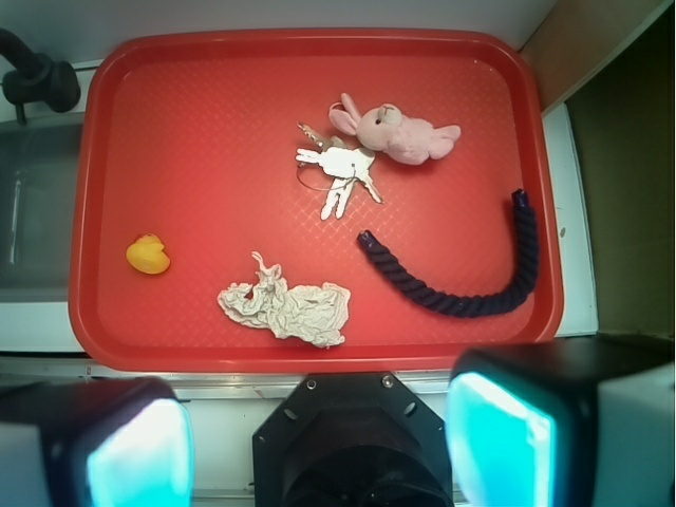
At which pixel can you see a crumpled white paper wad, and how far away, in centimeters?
(290, 306), 26.6 centimeters

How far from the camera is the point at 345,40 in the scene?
29.6 cm

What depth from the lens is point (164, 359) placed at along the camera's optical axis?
271mm

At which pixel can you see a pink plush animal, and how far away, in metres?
(401, 133), 0.266 metres

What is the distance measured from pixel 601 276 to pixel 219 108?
362mm

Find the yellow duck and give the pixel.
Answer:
(147,256)

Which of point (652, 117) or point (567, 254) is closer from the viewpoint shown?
point (652, 117)

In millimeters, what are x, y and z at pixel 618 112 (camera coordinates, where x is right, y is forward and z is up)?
(233, 249, 115)

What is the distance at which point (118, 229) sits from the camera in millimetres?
292

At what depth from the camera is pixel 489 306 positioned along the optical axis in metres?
0.274

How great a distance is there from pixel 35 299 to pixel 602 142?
19.80 inches

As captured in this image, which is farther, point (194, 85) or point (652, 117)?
point (194, 85)

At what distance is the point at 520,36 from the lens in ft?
0.963

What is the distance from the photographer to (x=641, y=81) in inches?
8.72

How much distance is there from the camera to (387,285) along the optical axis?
0.933 ft

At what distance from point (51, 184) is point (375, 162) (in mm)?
291

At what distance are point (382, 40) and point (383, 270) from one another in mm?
201

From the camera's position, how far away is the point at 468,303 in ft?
0.899

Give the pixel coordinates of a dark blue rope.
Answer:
[463, 306]

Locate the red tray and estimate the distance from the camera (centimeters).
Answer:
[191,116], 30.1 centimeters

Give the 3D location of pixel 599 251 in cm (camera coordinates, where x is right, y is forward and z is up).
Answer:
(23.9, 28.4, 0.6)
